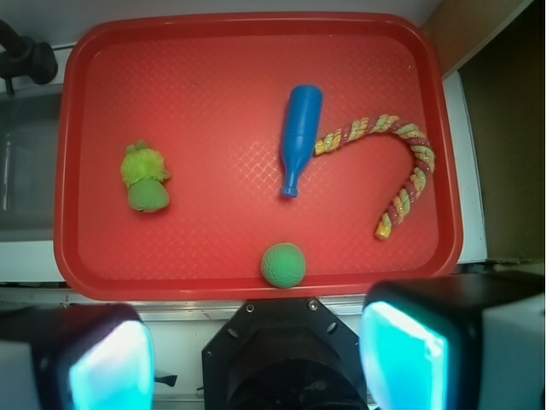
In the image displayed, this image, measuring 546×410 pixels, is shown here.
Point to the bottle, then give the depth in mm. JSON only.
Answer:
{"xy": [299, 137], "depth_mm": 267}

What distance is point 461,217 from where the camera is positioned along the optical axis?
0.277 metres

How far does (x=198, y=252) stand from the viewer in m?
0.284

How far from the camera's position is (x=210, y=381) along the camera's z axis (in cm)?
25.2

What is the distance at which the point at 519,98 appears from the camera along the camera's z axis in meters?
0.237

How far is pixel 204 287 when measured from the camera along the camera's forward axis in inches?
10.72

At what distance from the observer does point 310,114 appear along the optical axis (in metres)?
0.269

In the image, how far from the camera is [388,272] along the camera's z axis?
28.4cm

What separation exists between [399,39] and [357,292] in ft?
0.933

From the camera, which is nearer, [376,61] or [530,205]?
[530,205]

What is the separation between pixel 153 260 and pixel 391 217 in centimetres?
24.2

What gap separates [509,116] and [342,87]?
0.168 meters

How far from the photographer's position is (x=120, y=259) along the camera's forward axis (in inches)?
11.14

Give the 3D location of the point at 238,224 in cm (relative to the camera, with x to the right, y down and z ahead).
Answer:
(-2.1, 1.5, 28.7)

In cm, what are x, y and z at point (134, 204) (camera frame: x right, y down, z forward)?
(-12.0, -0.4, 26.8)

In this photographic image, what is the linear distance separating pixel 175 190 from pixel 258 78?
0.489 ft
